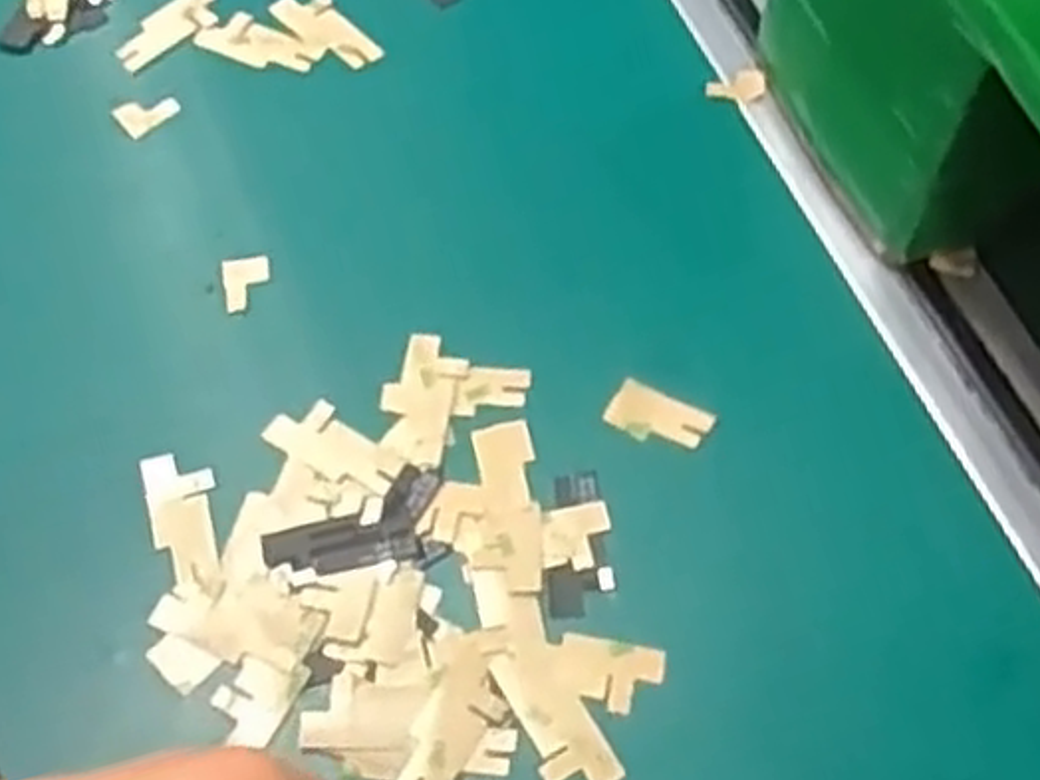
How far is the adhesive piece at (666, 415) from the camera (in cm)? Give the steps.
Opposite edges: (609, 400), (706, 439)
Actual span ≈ 2.9 cm
Span in the image = √((706 − 609)² + (439 − 400)²) = 105 px
Focal length ≈ 1320 px
Distance = focal length × actual span ÷ span in the image = 1320 × 2.9 ÷ 105 = 36.5 cm
